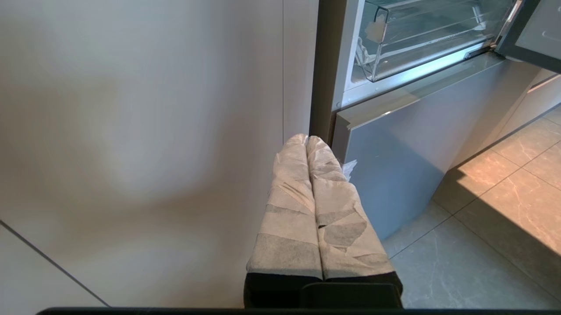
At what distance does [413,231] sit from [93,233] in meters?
1.251

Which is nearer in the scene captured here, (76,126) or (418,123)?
(76,126)

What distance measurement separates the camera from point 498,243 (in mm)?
1246

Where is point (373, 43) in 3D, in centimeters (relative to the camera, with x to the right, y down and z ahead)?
(18.5, -23.5, 56.9)

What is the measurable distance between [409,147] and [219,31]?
58.7 cm

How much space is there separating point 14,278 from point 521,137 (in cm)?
231.8

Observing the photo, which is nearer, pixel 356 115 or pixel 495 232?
pixel 356 115

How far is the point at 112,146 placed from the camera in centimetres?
40.0

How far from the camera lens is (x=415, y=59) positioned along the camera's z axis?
0.657 m

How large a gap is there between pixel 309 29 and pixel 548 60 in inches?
25.29

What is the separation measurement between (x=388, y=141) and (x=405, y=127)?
2.14 inches

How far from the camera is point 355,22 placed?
484 mm

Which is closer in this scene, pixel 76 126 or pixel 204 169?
pixel 76 126

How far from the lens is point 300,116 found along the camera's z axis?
583mm

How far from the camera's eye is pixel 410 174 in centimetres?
90.3

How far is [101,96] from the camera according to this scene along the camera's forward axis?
35.2 centimetres

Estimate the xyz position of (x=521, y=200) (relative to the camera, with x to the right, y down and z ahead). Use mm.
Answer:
(1204, 199, 1412)

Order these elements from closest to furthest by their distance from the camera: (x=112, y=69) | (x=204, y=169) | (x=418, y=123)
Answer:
(x=112, y=69) < (x=204, y=169) < (x=418, y=123)

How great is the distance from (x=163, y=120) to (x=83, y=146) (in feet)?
0.350

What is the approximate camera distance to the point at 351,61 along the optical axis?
0.541 m

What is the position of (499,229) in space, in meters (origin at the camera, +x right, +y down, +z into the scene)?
(1.005, 0.316, 1.298)

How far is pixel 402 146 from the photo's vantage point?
0.737m

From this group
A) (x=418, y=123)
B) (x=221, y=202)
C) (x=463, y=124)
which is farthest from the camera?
(x=463, y=124)
